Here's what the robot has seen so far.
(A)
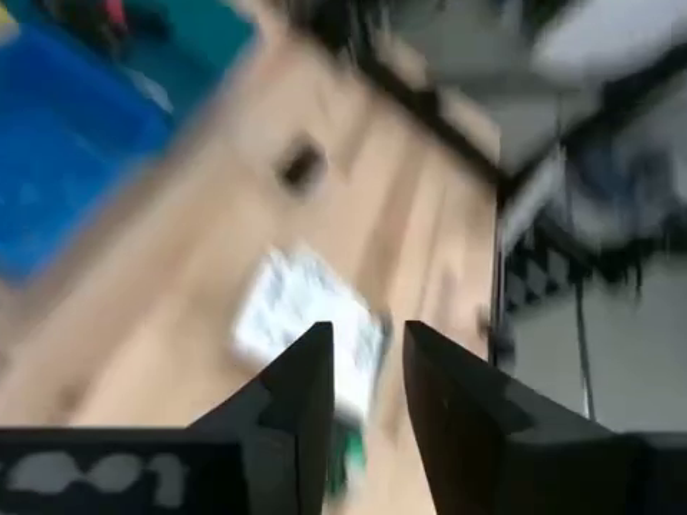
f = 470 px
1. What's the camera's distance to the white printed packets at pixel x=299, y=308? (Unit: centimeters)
35.4
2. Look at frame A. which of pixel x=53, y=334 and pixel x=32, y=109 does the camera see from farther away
pixel x=32, y=109
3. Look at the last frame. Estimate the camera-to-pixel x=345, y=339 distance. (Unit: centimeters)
36.3
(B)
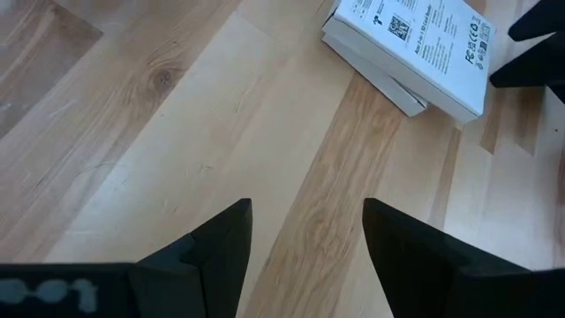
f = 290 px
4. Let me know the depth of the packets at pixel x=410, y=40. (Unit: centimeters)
17.5
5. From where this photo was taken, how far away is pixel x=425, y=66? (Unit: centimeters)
17.3
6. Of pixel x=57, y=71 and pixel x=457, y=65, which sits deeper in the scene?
pixel x=457, y=65
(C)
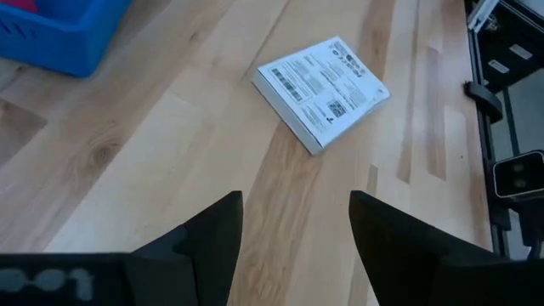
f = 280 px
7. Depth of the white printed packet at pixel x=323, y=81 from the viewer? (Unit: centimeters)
24.4
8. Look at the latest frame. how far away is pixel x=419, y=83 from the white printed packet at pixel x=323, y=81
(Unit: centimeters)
15.9
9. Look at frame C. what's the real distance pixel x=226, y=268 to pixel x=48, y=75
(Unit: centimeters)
18.5
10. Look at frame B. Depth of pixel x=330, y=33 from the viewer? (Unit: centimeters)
17.4
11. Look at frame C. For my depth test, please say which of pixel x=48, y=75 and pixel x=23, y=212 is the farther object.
pixel x=48, y=75
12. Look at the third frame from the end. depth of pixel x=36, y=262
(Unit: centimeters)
26.5
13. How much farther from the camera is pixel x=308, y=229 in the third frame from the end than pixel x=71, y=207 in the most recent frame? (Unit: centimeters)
30.3
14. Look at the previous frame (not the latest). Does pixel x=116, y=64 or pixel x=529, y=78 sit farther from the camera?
pixel x=529, y=78
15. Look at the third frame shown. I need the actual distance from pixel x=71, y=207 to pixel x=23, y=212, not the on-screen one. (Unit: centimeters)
2.1
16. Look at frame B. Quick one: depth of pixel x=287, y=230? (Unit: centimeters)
15.5
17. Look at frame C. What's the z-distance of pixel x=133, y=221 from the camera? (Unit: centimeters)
15.9
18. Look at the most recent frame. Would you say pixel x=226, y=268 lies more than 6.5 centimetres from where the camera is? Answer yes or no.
yes
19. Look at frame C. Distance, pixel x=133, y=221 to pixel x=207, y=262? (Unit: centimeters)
11.3
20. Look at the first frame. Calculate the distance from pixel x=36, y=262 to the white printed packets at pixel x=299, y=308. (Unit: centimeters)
17.5
